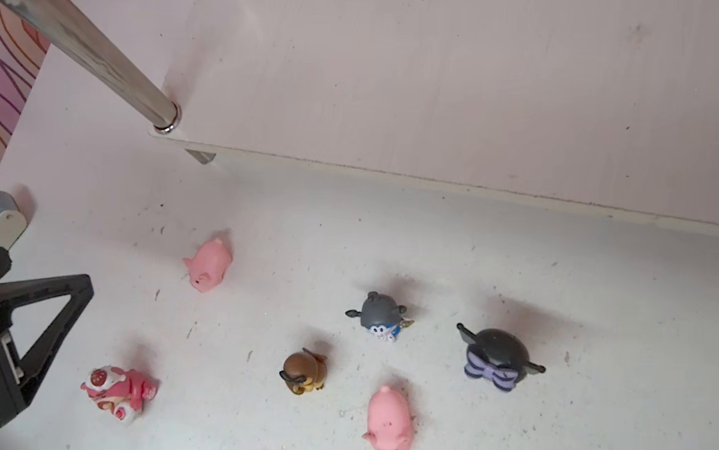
The surface at 180,79 — depth? (Unit: m)
Roughly 0.436 m.
In this image, is the surface at 467,179 over 0.8 m away from the camera?
No.
Camera distance of the surface at 605,366? (Unit: m)
Roughly 0.330 m.
Kindly provide the distance between the surface at 164,88 and the surface at 605,366. (Unit: m)
Roughly 0.425 m.
Estimate the distance from the camera to the surface at 164,88. (Unit: m)
Roughly 0.438 m.
depth of the surface at 40,368
(Unit: m)
Roughly 0.232 m.
closer to camera: the surface at 499,107 or the surface at 298,227?
The surface at 499,107.
